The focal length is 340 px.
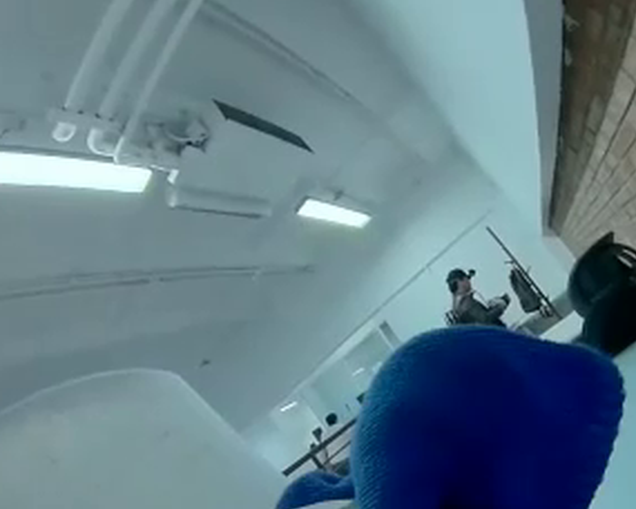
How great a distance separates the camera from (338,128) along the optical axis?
3.223 meters

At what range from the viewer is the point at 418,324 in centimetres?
472.3

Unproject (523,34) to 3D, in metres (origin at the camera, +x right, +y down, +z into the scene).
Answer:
(0.390, -0.488, 0.595)

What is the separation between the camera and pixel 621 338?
2.227 ft

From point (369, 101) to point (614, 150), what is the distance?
8.080 ft

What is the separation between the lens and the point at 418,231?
187.55 inches

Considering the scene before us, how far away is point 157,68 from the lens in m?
1.567

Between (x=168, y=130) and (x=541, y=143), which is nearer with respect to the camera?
(x=541, y=143)

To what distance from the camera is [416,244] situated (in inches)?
188.25

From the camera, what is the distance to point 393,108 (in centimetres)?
325.1

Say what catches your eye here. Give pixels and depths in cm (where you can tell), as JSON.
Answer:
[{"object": "cloth", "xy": [463, 449], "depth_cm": 7.5}, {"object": "lamp shade", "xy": [92, 449]}]

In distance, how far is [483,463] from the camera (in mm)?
72

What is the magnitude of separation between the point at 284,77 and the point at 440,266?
10.477 ft

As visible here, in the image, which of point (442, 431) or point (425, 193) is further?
point (425, 193)

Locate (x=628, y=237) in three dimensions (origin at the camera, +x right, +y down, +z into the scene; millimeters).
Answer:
(1425, -166, 1199)

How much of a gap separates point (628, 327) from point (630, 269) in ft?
0.571

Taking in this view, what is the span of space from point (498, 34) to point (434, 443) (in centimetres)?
93.5

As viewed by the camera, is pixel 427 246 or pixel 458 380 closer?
pixel 458 380
